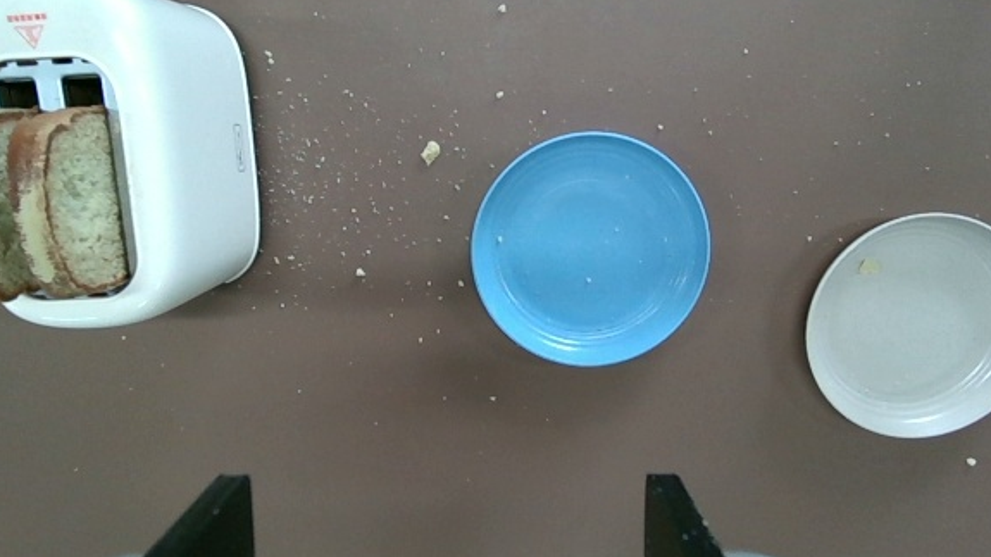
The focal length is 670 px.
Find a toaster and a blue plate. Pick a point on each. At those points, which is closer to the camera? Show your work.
Toaster: pixel (49, 40), depth ≈ 39.9 cm
Blue plate: pixel (593, 230), depth ≈ 56.8 cm
Compare the depths: 39.9 < 56.8
Answer: toaster
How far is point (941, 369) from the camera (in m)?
0.581
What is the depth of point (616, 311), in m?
0.579
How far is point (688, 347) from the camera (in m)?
0.590
